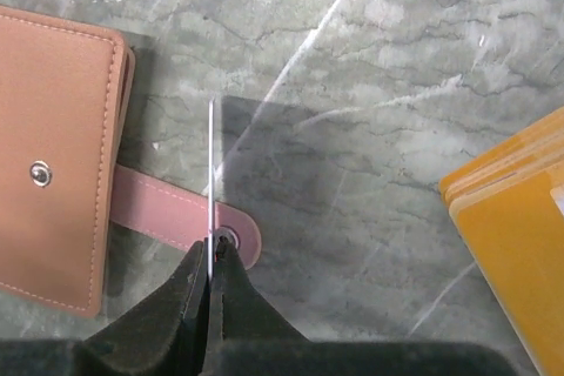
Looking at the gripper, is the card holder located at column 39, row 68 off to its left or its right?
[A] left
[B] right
[A] left
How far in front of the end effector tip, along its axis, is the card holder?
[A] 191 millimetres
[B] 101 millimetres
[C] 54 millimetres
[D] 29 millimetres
[C] 54 millimetres
